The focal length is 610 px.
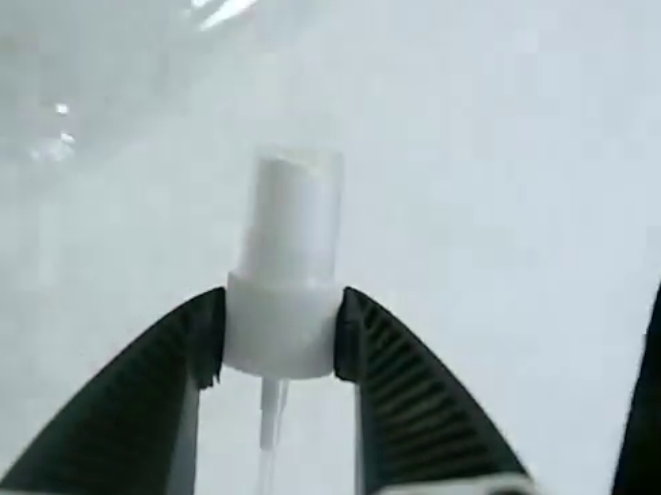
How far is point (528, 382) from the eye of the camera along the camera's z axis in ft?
1.075

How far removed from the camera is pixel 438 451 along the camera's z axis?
9.2 cm

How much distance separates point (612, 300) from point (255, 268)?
0.303m

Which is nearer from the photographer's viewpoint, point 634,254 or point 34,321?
point 34,321

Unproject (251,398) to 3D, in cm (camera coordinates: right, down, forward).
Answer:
(-3.0, 5.7, 22.8)

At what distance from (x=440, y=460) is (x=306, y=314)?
0.047 metres

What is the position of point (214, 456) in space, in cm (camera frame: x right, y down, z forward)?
(-4.2, 7.6, 22.1)

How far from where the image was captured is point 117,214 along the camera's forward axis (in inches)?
7.76

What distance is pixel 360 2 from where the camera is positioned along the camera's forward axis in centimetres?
24.8

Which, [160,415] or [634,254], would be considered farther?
[634,254]

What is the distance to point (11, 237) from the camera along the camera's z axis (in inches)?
7.06

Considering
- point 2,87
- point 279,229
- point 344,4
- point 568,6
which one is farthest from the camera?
point 568,6

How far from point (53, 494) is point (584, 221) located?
0.325m

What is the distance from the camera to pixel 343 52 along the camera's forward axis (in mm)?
245

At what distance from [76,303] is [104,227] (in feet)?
0.084

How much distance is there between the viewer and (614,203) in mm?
364

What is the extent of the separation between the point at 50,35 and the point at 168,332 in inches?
4.55

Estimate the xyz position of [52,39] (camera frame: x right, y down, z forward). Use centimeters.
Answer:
(-8.4, -6.3, 18.2)

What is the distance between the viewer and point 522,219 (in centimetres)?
31.7

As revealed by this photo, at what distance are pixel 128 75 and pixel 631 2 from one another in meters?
0.305

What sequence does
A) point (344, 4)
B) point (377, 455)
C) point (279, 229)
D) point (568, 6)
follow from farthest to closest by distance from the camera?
point (568, 6) > point (344, 4) > point (279, 229) > point (377, 455)

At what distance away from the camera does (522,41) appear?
12.07 inches

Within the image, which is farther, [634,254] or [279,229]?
[634,254]
